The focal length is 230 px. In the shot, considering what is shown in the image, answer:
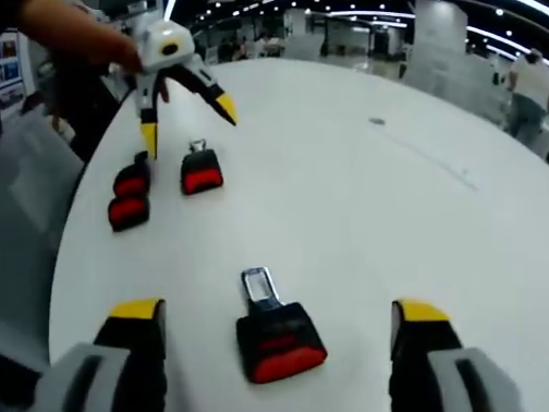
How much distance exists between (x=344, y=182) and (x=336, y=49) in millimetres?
6264

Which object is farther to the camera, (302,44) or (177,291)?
(302,44)

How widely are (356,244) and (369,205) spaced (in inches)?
2.44

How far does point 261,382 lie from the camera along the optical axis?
107 millimetres

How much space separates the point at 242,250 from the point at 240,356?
0.097 m

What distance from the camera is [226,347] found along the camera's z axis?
139 mm

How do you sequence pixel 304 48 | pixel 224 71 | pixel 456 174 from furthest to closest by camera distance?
pixel 304 48
pixel 224 71
pixel 456 174

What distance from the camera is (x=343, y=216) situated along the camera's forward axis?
0.233m

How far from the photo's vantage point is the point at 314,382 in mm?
118

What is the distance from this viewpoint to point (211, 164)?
26.4 cm

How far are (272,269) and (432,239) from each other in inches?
6.70

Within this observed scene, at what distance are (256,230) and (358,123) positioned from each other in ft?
1.111

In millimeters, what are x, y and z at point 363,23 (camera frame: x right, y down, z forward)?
(2270, -4566, 4104)

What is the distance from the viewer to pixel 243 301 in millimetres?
168

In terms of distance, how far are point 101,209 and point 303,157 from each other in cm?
30.2

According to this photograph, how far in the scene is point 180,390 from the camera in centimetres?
11.0

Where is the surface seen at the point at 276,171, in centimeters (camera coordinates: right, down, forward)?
(0.2, -4.5, 29.9)

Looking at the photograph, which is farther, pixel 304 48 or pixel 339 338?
pixel 304 48

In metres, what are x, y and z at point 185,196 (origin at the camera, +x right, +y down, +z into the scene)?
(-0.109, -0.011, 0.269)

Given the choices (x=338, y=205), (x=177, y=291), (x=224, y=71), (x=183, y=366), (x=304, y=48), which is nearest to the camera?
(x=183, y=366)

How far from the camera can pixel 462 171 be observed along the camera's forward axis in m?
0.295

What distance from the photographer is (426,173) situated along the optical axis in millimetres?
289

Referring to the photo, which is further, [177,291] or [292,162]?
[292,162]
